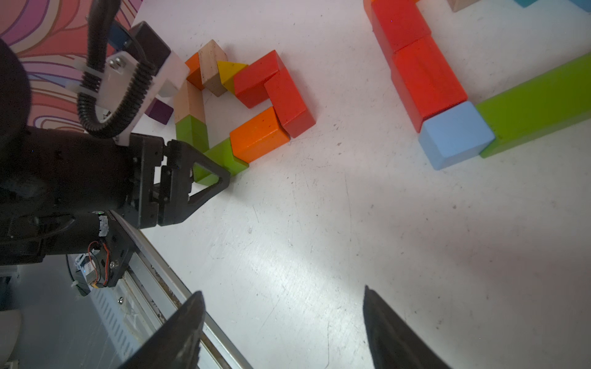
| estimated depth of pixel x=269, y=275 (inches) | 8.4 |
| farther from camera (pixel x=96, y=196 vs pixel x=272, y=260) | pixel x=272, y=260 |
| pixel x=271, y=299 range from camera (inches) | 8.1 |
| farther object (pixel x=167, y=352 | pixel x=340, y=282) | pixel x=340, y=282 |
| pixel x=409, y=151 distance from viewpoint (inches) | 7.1 |
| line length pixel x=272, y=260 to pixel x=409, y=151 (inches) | 6.3 |
